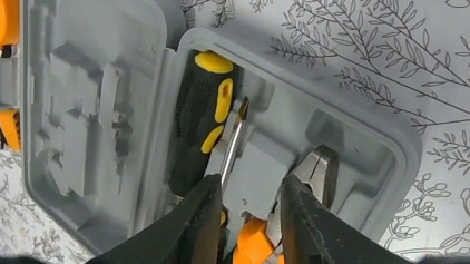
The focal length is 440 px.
> To line up with the screwdriver at column 205, row 98, should the gripper slide right or left?
Left.
> Is the orange-handled pliers at column 260, row 235 farther from the gripper's fingertips than 20 centimeters, taking the shortest straight path? (Y/N)
N.
> Compared with the screwdriver at column 205, row 98, is the orange-handled pliers at column 260, row 235 down or up in the picture?
Down.
